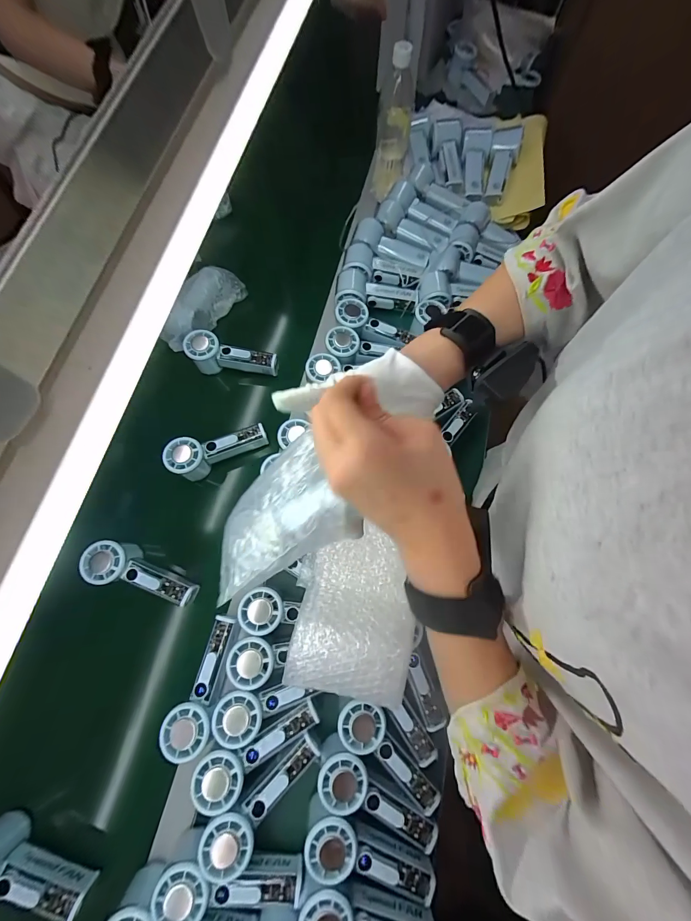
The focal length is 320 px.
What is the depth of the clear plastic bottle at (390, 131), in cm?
61.6
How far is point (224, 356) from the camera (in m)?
0.542
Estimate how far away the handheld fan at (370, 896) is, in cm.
35.6
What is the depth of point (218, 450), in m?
0.493
